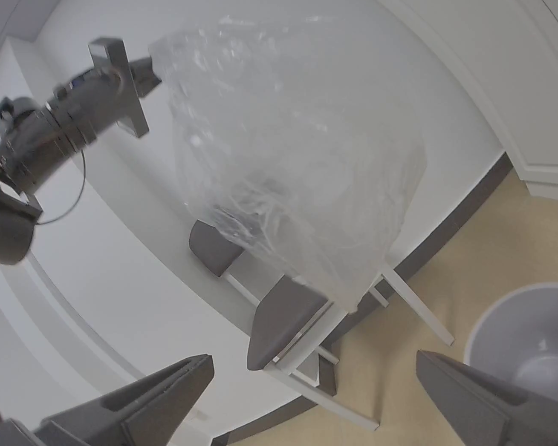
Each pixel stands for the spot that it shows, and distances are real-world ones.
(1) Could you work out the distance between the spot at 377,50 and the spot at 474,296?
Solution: The distance from the spot at 377,50 to the spot at 474,296 is 0.959 m.
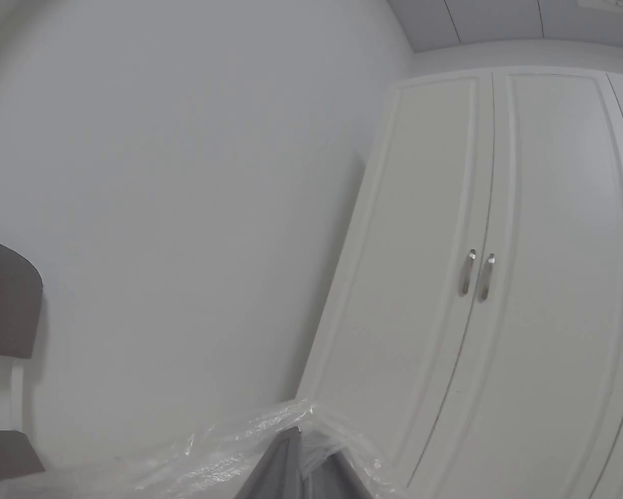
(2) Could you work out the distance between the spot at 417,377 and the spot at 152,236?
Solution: The distance from the spot at 417,377 to the spot at 152,236 is 0.715 m.
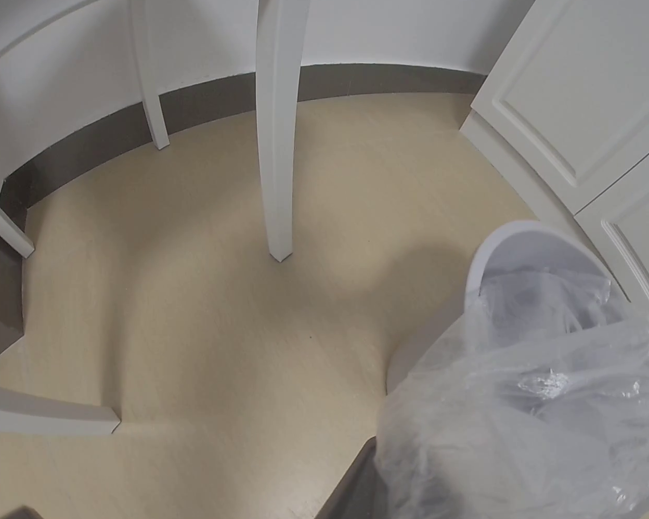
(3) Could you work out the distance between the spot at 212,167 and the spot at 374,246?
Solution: The distance from the spot at 212,167 to the spot at 374,246 is 0.338 m.
